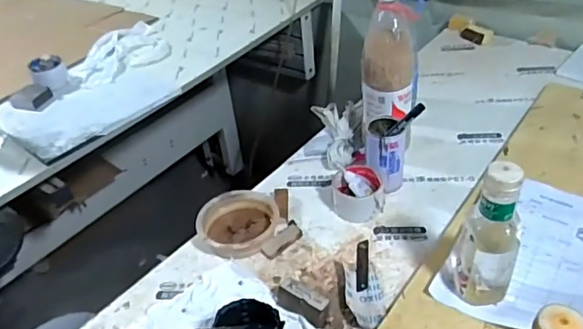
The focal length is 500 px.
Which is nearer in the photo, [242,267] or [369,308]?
[369,308]

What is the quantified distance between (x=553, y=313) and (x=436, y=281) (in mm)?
287

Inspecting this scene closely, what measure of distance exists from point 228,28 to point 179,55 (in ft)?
0.609

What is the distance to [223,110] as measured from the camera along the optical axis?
1.913 metres

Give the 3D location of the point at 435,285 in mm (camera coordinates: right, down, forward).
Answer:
(195, 164, 676)

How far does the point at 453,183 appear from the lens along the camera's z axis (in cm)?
85.6

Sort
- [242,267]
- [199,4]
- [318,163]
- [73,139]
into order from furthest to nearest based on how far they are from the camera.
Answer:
[199,4] → [73,139] → [318,163] → [242,267]

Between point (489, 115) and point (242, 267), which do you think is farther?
point (489, 115)

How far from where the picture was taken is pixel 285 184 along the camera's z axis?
89.2 cm

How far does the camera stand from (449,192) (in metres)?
0.840

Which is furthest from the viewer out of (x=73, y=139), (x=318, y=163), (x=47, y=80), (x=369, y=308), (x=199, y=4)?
(x=199, y=4)

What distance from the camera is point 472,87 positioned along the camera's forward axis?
42.01 inches

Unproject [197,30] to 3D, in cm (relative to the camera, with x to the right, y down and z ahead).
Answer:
(-27.0, -38.3, 142.6)

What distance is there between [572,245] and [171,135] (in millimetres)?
1343

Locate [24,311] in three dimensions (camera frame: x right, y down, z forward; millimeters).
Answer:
(-945, 521, 1763)

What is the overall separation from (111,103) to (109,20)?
0.557m

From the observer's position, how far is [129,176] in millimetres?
1645

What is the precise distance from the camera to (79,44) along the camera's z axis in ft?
4.728

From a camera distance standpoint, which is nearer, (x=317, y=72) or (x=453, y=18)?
(x=453, y=18)

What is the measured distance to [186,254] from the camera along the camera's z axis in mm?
788

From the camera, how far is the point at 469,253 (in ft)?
1.990

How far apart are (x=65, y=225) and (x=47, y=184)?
53.3cm

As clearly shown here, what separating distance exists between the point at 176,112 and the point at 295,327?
3.937 feet
